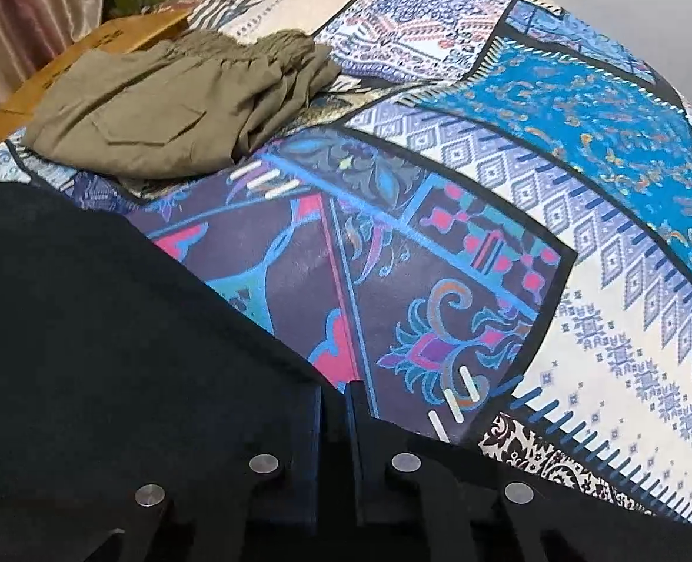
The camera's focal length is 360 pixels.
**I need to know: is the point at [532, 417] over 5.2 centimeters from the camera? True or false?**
True.

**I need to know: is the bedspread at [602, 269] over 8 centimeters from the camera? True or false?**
True.

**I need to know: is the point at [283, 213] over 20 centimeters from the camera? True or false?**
False.

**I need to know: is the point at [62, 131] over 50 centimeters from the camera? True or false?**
False.

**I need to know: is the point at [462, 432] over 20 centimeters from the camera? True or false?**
False.

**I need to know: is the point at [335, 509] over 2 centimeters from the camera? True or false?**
True.

